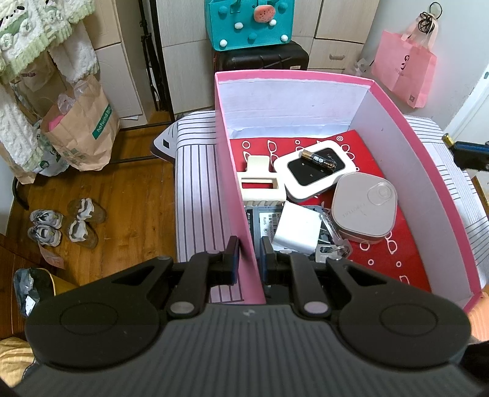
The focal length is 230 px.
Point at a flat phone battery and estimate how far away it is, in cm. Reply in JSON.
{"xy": [263, 221], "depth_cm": 22.9}
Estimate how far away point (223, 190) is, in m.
0.266
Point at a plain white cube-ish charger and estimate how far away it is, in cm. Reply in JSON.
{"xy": [296, 229], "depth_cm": 20.9}
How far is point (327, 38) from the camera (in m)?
0.916
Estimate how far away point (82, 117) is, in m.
0.680
